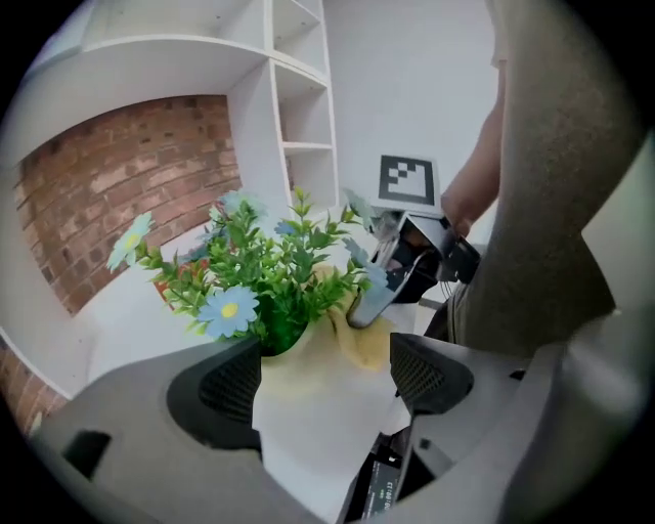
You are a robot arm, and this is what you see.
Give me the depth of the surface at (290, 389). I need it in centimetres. Approximately 13.3 centimetres
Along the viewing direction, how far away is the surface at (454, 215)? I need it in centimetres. Approximately 13.6 centimetres
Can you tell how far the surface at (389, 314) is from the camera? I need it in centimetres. Approximately 20.4 centimetres
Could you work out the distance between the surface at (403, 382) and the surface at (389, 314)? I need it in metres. Approximately 0.146 metres
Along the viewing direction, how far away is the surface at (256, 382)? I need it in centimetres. Approximately 6.6 centimetres
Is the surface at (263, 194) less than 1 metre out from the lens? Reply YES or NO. YES
